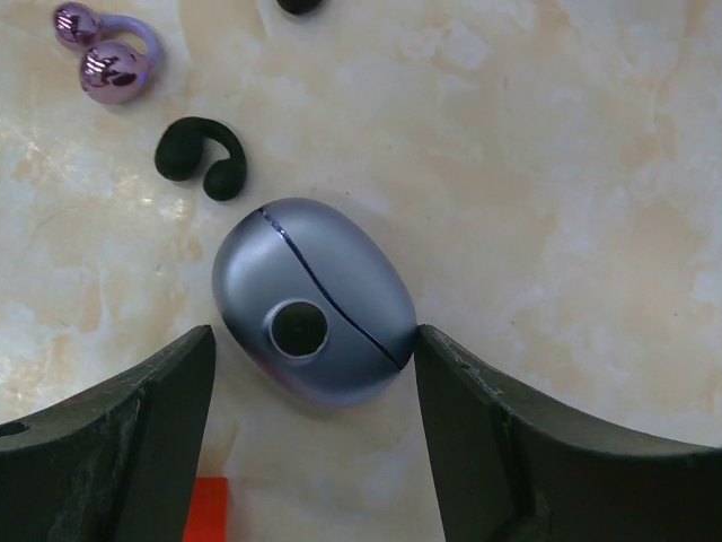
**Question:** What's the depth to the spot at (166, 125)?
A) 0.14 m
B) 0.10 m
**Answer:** A

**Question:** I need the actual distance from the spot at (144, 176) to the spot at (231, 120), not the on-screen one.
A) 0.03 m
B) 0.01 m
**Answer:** A

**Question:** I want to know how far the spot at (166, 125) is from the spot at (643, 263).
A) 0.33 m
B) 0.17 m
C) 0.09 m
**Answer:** B

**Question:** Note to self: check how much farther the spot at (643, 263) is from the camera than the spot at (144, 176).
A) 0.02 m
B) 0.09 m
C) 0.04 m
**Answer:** C

